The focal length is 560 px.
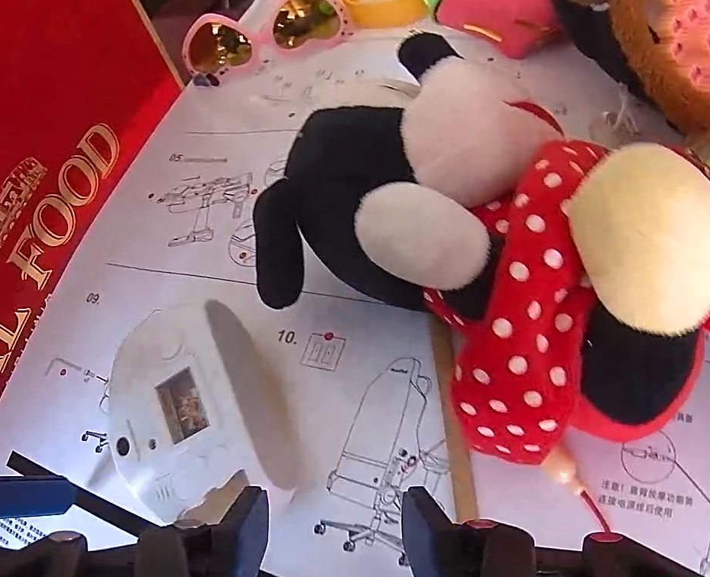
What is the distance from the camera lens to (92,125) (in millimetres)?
346

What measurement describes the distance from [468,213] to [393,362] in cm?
10.6

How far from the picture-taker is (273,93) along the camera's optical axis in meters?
0.372

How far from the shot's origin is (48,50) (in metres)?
0.294

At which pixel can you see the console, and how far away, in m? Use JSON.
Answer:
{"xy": [184, 419], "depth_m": 0.193}

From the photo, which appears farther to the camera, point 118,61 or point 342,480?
point 118,61

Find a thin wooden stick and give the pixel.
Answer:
(455, 425)

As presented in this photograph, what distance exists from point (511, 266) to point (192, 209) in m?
0.234

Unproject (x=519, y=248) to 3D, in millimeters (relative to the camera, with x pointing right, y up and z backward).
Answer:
(42, 11, -144)

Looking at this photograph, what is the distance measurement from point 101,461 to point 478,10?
310mm

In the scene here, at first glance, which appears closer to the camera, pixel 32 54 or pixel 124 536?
pixel 124 536

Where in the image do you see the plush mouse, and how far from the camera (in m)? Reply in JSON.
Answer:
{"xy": [513, 249], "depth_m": 0.145}

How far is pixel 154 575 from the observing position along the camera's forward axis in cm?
7.2

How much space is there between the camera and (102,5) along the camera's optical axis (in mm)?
322

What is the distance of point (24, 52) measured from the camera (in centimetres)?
27.7

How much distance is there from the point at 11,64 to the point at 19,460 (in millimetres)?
226

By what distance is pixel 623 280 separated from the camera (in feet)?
0.392

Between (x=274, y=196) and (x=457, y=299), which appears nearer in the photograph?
(x=457, y=299)

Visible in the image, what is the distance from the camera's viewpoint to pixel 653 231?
0.111 metres

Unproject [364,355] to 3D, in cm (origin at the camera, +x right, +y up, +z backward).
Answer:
(0.4, -2.8, -24.3)
